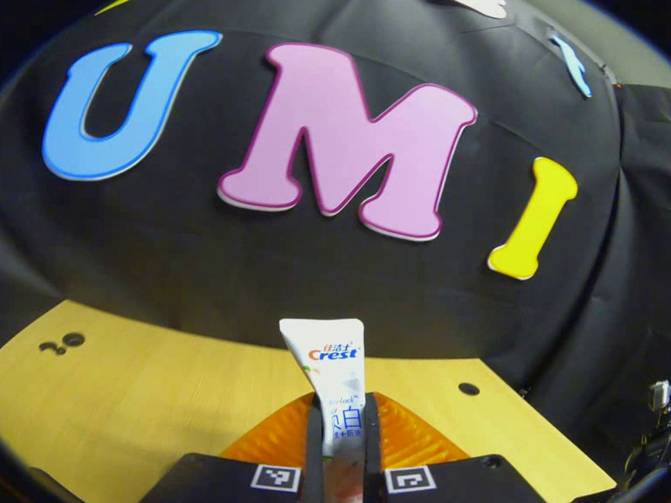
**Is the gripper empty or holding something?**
The gripper is holding something between its fingers.

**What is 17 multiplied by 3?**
17 multiplied by 3 is 51.

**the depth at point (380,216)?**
Close to 43.3 cm.

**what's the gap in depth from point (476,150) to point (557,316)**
Around 17.7 cm, I think.

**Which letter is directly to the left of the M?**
The blue U

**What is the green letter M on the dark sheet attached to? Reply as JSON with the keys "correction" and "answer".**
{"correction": "The letter M is pink, not green.", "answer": "It is on a black sheet behind the table."}

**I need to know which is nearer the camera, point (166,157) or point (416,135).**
Point (166,157) is nearer the lens.

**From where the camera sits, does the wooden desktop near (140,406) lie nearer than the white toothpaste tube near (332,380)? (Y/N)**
N

